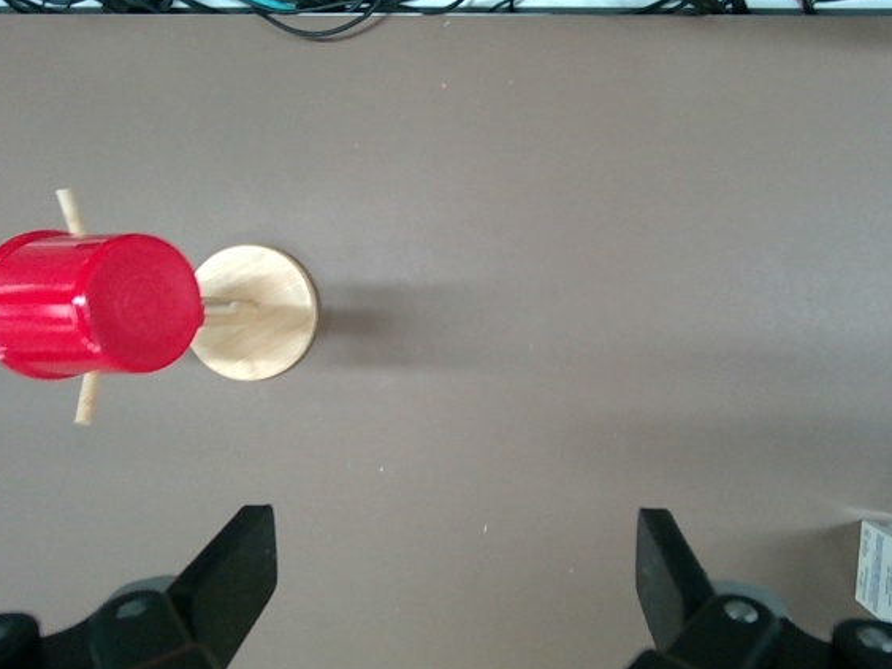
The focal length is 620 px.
In the gripper's own coordinates, how far up or down is the wooden stand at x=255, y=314 from its approach axis, in mm? No need to be exact. Return JSON. Count up as positive.
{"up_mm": 26}
Which way is the red ribbed cup, left or right of the gripper jaws? Return JSON.
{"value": "left"}
By how much, and which way, is the wooden stand off to the side of the gripper, in mm? No need to be exact. Return JSON. Positive means left.
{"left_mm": 208}
